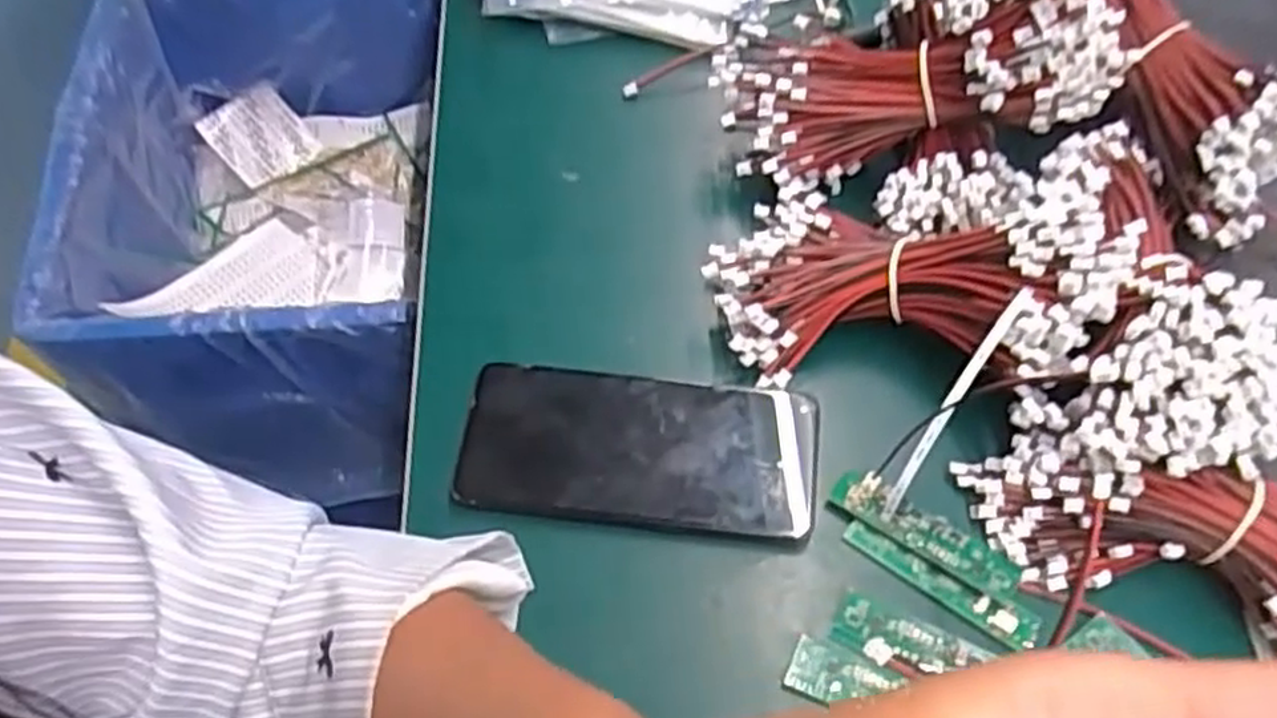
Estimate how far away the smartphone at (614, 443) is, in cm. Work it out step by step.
Edges: (462, 436), (816, 471)
True size parallel to the image plane ≈ 15.7 cm
Apparent size = √((816 − 462)² + (471 − 436)²) = 356 px
Focal length ≈ 920 px
Distance from the camera = focal length × true size ÷ apparent size = 920 × 15.7 ÷ 356 = 40.6 cm
